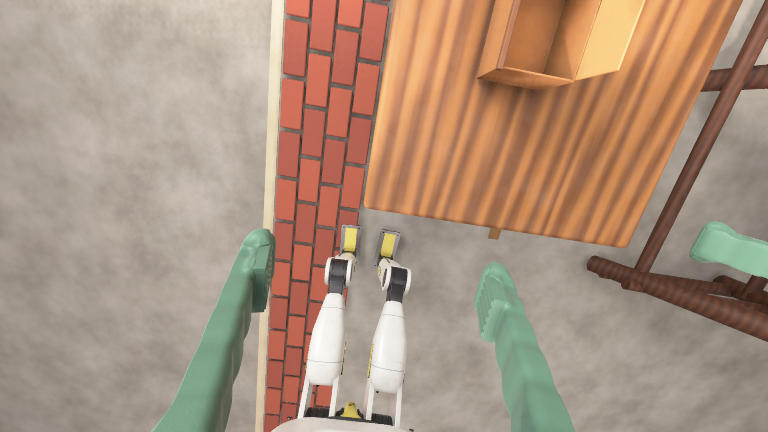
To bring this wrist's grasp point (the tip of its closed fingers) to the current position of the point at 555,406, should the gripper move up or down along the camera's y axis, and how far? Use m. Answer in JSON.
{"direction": "down", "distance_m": 0.025}

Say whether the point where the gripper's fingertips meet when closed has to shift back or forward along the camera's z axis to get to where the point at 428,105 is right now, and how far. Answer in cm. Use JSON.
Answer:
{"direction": "forward", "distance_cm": 34.7}

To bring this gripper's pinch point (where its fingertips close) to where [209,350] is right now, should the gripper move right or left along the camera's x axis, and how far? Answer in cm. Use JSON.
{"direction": "left", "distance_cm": 5.0}

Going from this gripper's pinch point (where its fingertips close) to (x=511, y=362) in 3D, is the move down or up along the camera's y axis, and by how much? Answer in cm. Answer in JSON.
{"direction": "down", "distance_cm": 2.4}

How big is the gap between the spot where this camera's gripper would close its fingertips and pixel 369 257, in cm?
136.5

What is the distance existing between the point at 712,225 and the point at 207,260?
5.881ft

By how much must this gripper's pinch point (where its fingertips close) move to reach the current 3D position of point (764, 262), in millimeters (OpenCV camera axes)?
(274, 0, 24)

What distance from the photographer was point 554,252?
5.026 ft

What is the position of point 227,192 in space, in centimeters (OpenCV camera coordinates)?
(-78.8, -11.8, 140.0)

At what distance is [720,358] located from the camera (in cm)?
178.0

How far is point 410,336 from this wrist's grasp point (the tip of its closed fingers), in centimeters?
167.5

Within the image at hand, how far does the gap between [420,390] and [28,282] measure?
2.351m

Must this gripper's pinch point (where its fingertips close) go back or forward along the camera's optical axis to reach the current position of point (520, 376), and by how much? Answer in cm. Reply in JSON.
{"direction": "back", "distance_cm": 7.5}

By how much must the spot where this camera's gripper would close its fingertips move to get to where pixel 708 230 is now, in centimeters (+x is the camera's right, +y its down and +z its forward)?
(26.7, -2.1, 5.2)

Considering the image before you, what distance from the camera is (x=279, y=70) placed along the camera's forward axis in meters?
1.232

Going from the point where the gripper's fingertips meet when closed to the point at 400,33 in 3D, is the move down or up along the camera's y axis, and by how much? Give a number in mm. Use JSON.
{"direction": "up", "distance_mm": 351}

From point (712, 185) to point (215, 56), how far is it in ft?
8.195

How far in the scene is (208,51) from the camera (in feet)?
3.969

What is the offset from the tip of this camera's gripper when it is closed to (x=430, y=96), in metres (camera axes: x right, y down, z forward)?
(0.089, -0.255, 0.343)

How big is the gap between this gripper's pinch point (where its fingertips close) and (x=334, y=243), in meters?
1.351
